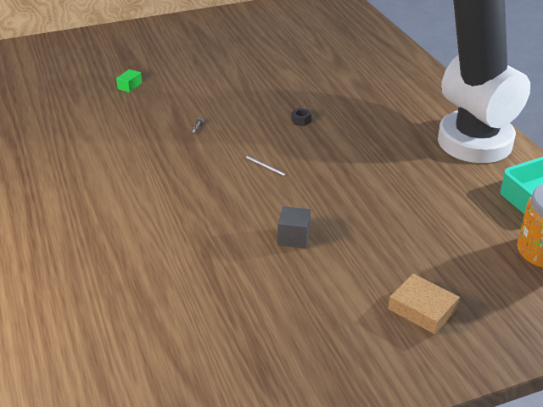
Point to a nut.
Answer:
(301,117)

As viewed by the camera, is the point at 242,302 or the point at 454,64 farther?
the point at 454,64

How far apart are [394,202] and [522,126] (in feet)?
6.980

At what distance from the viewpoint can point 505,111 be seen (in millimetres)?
1257

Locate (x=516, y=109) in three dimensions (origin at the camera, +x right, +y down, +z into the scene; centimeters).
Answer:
(40.1, -15.3, 127.1)

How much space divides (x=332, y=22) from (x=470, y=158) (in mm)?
586

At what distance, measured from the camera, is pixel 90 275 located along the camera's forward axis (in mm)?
1089

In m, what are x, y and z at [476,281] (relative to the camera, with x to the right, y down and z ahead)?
(0.285, 0.108, 1.078)

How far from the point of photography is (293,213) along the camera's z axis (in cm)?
113.1

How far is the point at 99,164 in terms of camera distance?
4.269 feet

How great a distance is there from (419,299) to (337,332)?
4.61 inches

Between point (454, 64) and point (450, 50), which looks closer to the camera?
point (454, 64)

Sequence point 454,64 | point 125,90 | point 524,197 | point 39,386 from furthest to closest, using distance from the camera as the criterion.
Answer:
point 125,90, point 454,64, point 524,197, point 39,386

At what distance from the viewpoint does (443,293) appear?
3.361 feet

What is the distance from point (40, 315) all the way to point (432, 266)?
542 mm

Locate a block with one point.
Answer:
(293, 227)

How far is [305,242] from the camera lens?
1.124 meters

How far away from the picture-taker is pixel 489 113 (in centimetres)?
123.6

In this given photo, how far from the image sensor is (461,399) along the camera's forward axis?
0.918 m
